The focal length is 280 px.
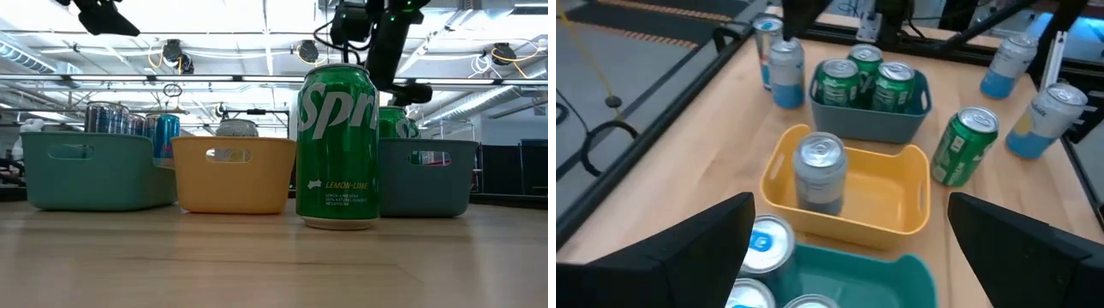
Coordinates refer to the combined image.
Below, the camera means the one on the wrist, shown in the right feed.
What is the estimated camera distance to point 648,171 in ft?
1.443

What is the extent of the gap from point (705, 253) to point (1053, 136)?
0.546m

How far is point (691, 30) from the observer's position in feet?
9.123

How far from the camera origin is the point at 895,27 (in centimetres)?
68.8

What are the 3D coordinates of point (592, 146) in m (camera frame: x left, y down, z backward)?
(1.406, -0.058, -1.614)

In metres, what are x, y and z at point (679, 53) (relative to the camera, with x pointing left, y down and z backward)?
(1.365, -0.923, -2.461)

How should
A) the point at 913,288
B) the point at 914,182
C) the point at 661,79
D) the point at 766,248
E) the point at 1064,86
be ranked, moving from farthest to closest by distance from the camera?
the point at 661,79, the point at 1064,86, the point at 914,182, the point at 913,288, the point at 766,248

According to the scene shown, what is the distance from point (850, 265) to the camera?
326 mm

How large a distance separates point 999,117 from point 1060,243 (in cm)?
59.4

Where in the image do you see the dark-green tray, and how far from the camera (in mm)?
[877,283], 336 mm

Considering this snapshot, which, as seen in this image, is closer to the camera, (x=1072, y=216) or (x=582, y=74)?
(x=1072, y=216)

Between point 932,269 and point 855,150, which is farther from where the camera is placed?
point 855,150

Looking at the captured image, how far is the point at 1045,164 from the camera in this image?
0.488 metres

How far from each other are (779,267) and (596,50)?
10.444ft

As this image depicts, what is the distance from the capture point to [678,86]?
2.111 metres

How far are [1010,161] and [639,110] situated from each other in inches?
87.04

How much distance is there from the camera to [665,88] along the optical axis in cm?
209.1

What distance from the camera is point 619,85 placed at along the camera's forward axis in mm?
2110
